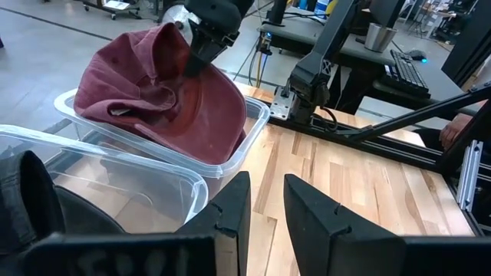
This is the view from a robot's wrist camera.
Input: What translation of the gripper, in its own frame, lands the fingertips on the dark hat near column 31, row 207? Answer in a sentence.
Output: The fingertips will meet the dark hat near column 31, row 207 after a gripper-frame move of 231 mm left, 94 mm down and 114 mm forward.
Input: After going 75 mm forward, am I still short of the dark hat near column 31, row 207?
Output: yes
